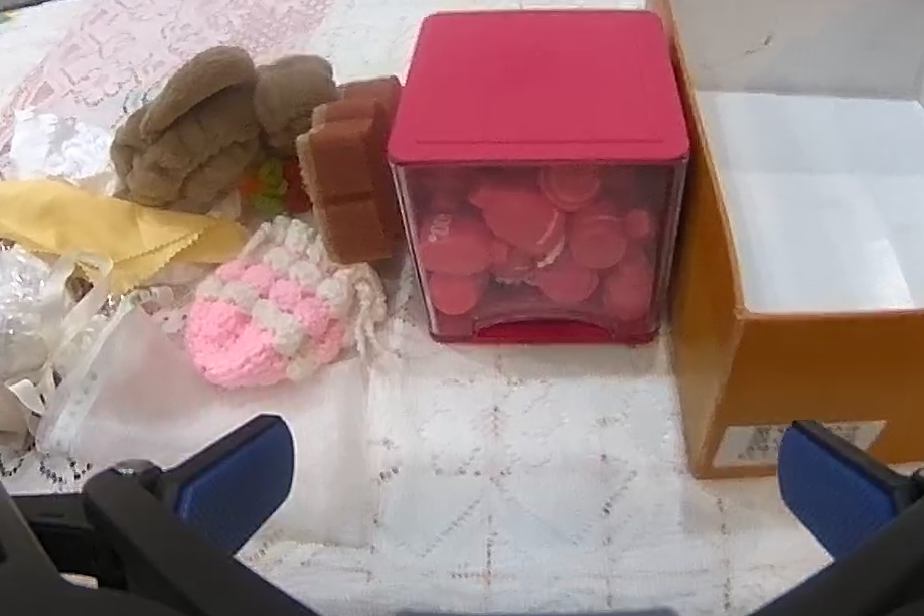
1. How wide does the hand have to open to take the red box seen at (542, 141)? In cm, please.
11.3
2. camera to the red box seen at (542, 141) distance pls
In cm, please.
28.7
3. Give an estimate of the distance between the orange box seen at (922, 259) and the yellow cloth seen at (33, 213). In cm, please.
49.3
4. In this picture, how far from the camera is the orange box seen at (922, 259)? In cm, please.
39.1
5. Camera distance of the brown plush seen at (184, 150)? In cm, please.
35.2
